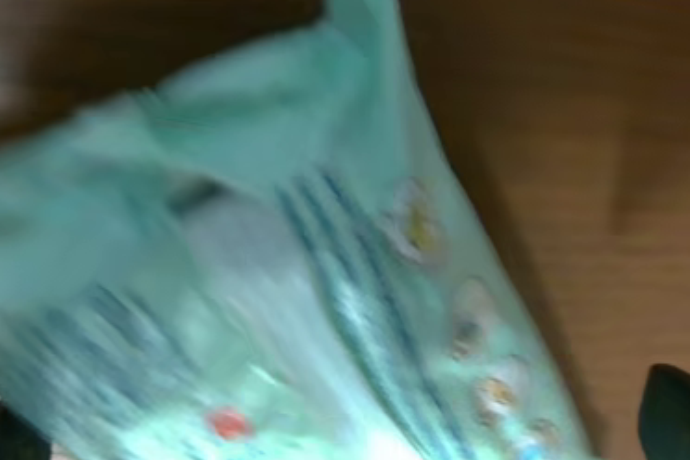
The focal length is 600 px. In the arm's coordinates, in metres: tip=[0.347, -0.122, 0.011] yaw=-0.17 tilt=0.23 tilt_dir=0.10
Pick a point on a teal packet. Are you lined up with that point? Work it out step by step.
Teal packet: pixel (204, 275)
Spot straight below the gripper: (327, 431)
Gap right in the image ≈ -0.017 m
Gap up in the image ≈ 0.030 m
Image right, in the arm's axes = (cos(yaw), sin(yaw)) = (cos(-0.17), sin(-0.17)) = (0.986, -0.169)
Image up, in the arm's axes = (-sin(yaw), cos(yaw)) = (0.169, 0.986)
Move = gap right × image right + gap up × image up = -0.017 × (0.986, -0.169) + 0.030 × (0.169, 0.986) = (-0.012, 0.032) m
Goal = tip + move = (0.347, -0.122) + (-0.012, 0.032) = (0.335, -0.090) m
Distance to move = √((-0.012)² + 0.032²) = 0.034 m
Lined up (within 0.02 m)? 0.034 ≥ 0.02, so no
